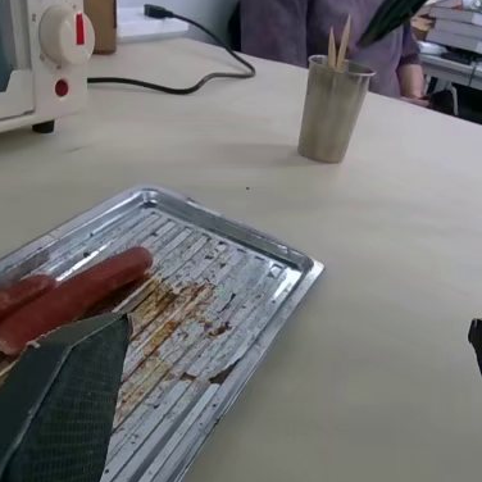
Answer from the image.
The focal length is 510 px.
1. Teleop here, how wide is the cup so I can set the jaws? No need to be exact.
5 centimeters
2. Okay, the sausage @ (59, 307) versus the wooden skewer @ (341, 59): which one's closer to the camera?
the sausage
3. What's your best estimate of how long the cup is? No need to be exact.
8 centimeters
